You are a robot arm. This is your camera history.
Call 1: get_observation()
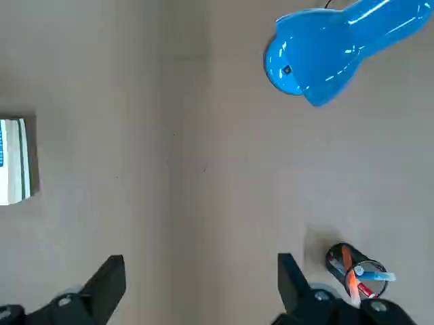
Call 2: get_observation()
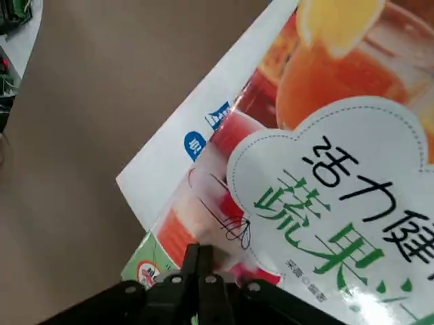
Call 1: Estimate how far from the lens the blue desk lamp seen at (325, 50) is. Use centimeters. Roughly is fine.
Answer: 26 centimetres
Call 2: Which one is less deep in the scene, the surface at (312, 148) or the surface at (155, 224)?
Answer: the surface at (312, 148)
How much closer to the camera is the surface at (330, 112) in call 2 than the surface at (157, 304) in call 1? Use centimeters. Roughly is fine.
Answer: 49 centimetres
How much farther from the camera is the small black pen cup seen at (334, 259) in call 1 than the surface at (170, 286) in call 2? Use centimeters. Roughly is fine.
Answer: 48 centimetres
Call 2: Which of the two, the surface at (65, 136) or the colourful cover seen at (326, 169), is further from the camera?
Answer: the surface at (65, 136)
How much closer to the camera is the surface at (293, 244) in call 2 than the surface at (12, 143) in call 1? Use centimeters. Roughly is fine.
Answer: 39 centimetres
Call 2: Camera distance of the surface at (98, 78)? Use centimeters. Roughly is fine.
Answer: 26 centimetres
